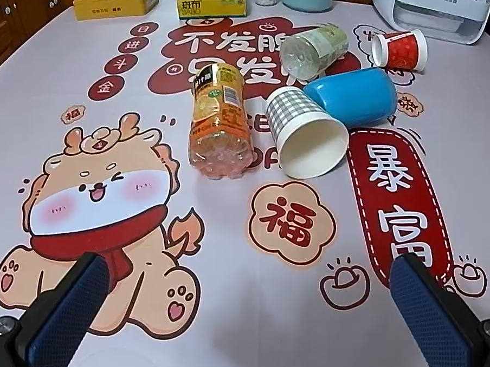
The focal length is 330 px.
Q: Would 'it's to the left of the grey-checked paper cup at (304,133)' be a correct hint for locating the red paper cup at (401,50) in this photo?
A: no
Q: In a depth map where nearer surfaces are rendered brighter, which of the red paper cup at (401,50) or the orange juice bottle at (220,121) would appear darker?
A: the red paper cup
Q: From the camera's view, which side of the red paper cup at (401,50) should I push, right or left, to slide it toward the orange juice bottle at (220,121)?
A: right
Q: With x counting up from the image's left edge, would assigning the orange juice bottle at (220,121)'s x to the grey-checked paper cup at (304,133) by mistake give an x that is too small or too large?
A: too small
